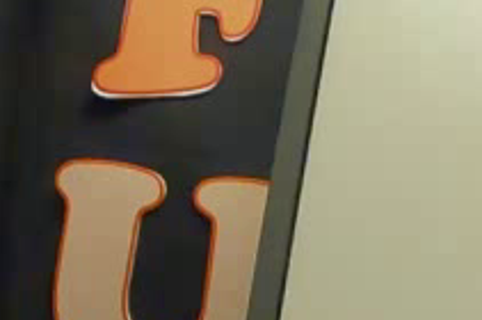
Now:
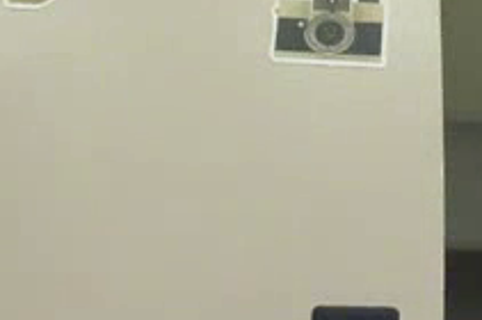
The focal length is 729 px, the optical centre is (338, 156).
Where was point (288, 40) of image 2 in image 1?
out of view
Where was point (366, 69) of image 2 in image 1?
out of view
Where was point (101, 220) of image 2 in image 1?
out of view
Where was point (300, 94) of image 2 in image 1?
out of view
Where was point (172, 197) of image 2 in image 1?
out of view
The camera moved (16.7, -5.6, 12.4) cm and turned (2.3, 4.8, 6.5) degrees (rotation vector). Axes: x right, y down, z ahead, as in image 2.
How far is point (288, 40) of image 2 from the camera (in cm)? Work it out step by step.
Same point in image 1: out of view, so can't triangulate
Depth ~ 31.6 cm
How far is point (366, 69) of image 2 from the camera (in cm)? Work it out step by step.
Same point in image 1: out of view, so can't triangulate
Depth ~ 31.2 cm
